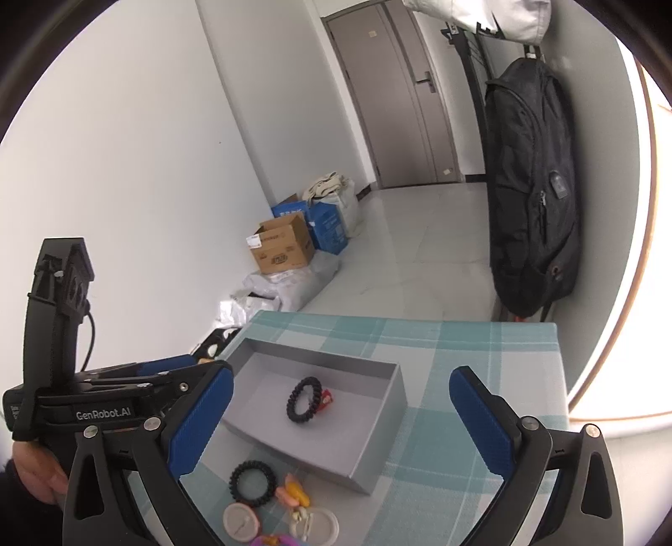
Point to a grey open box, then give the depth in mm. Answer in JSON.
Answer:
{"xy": [336, 454], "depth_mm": 196}

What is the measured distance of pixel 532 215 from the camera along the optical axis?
0.959 feet

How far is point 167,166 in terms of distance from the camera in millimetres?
825

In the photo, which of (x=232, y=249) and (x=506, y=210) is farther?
(x=232, y=249)

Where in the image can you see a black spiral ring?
(305,399)

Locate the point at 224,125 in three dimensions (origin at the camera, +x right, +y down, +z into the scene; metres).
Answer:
(-0.598, -0.841, 1.015)

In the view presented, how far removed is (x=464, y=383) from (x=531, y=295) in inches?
15.23

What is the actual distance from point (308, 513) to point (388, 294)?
962 millimetres

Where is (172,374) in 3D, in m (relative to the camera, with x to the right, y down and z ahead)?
(-0.094, 0.045, 0.116)

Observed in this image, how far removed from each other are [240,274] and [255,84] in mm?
1175

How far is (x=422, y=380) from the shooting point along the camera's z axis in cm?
23.8

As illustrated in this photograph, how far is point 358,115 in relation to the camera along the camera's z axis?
2.03 meters

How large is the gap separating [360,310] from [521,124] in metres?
0.89

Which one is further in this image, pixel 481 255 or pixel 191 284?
pixel 481 255

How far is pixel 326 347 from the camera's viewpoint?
321 mm

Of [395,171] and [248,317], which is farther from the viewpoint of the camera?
[395,171]

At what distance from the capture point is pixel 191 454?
0.06 m

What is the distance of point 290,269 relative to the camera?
4.002 ft

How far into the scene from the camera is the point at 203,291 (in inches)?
41.61
